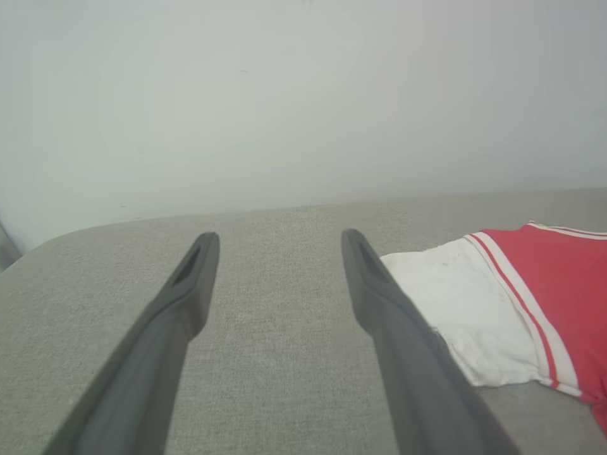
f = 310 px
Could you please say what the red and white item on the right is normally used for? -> Wearing as clothing
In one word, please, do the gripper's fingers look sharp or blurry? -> Blurry
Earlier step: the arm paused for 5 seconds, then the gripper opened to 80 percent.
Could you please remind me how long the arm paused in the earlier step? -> 5 seconds
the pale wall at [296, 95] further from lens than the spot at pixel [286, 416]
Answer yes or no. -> Yes.
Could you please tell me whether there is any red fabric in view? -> Yes, there is red fabric at the right side of the photo.
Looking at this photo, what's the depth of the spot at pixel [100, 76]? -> About 46.7cm.
